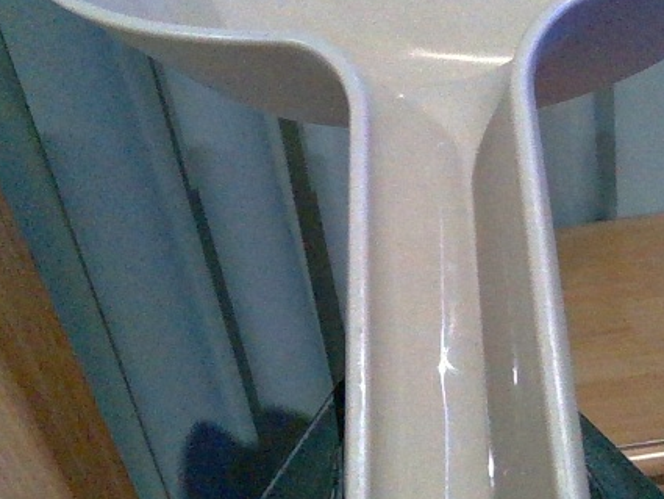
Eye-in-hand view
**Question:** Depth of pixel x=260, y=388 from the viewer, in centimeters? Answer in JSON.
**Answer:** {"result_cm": 85.2}

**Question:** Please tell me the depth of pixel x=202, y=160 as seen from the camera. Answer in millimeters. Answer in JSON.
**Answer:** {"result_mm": 726}

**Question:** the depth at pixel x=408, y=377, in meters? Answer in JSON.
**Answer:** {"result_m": 0.087}

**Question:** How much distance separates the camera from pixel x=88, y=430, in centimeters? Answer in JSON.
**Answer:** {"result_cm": 39.5}

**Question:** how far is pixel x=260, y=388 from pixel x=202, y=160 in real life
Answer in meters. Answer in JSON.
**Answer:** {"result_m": 0.320}

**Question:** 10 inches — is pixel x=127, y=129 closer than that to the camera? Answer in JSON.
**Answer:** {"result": false}

